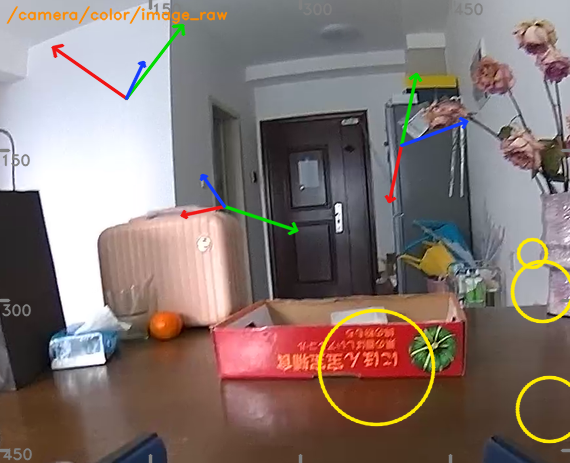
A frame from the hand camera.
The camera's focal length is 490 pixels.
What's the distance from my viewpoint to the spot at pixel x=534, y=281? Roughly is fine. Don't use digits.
One hundred eighty centimetres

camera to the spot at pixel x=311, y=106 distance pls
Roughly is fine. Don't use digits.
Five hundred thirty-four centimetres

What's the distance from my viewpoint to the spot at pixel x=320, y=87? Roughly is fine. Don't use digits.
Five hundred thirty-one centimetres

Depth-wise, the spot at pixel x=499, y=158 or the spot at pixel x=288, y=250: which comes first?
The spot at pixel x=499, y=158

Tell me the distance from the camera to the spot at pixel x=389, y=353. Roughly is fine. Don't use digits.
Fifty-eight centimetres

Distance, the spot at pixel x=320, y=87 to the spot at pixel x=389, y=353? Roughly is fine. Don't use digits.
Five hundred six centimetres

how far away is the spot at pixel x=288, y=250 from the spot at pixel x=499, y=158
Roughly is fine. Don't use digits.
Three hundred thirty-three centimetres

